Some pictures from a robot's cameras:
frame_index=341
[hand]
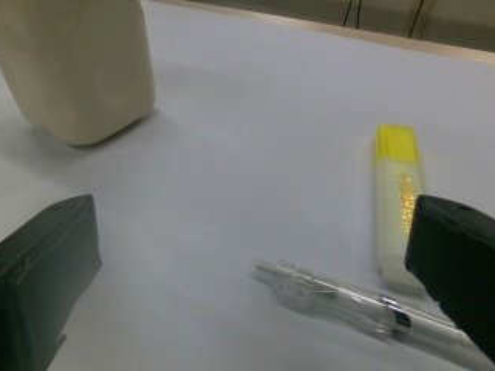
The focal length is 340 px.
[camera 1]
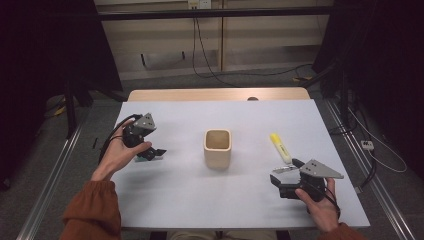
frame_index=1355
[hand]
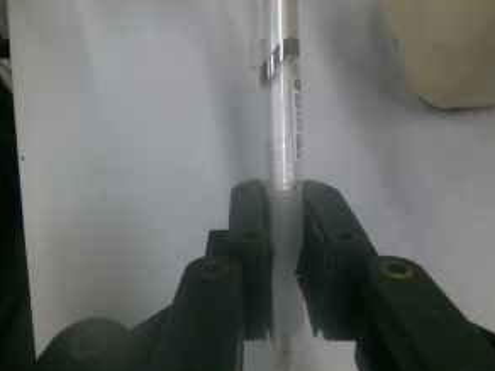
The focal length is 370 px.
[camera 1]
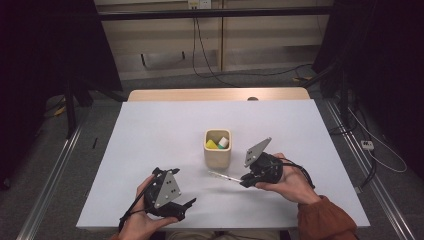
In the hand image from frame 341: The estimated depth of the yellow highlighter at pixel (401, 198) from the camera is 17.6 centimeters.
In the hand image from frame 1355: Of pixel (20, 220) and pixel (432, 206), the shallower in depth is pixel (432, 206).
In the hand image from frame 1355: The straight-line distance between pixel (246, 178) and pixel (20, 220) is 17.5 centimeters.
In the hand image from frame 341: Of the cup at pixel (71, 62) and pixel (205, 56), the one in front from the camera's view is the cup at pixel (71, 62).
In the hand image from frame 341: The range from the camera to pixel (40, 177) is 19.9 centimeters.
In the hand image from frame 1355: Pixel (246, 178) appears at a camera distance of 16.2 centimeters.
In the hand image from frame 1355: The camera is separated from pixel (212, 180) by 16.3 centimeters.
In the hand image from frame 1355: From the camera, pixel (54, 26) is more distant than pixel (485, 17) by 8.5 centimeters.
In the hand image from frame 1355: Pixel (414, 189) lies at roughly 15.5 centimeters from the camera.
